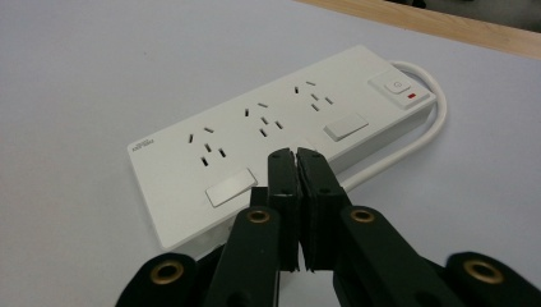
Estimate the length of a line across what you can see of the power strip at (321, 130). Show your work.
Physical size: about 21.0 cm
Endpoints: (149, 207), (420, 86)
Size in pixels = sqrt((420 - 149)^2 + (207 - 86)^2) = 297 px
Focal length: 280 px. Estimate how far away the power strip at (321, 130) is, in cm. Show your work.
Distance = focal length * physical size / size in pixels = 280 * 21.0 / 297 = 19.8 cm
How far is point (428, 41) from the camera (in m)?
0.293
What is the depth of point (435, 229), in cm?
17.2
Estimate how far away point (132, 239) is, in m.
0.178
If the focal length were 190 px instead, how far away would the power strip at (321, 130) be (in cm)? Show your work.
Distance = focal length * physical size / size in pixels = 190 * 21.0 / 297 = 13.4 cm
